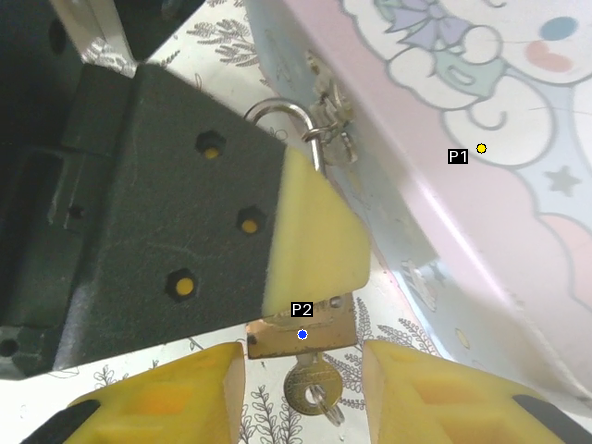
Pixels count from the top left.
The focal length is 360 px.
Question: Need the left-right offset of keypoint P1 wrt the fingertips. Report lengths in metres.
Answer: right 0.034 m

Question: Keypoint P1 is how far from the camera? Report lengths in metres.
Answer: about 0.070 m

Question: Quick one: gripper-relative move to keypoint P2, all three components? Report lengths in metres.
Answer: left 0.000 m, then up 0.005 m, then forward 0.004 m

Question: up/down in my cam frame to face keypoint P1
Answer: up

